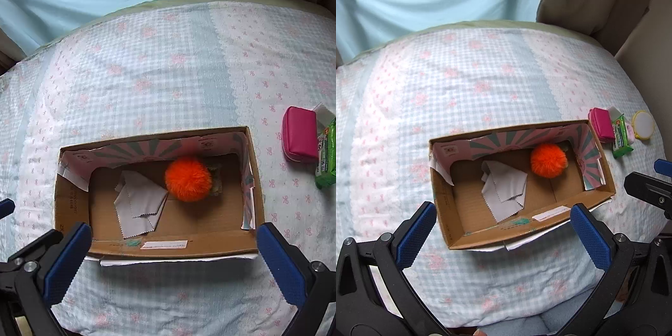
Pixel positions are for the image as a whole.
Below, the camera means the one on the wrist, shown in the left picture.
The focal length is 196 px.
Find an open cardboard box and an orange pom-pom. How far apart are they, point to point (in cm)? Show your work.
Open cardboard box: pixel (172, 248), depth ≈ 25.5 cm
Orange pom-pom: pixel (188, 178), depth ≈ 29.1 cm
Gap across the image ≈ 9.9 cm
Depth gap = 29.1 − 25.5 = 3.6 cm
Total distance = √(gap across the image² + depth gap²) = √(9.9² + 3.6²) = 10.5 cm
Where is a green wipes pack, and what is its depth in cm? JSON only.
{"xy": [328, 155], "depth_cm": 25.2}
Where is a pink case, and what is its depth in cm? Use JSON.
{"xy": [299, 133], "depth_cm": 29.1}
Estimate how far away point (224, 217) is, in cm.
32.2
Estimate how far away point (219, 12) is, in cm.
43.7
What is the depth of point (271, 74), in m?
0.364
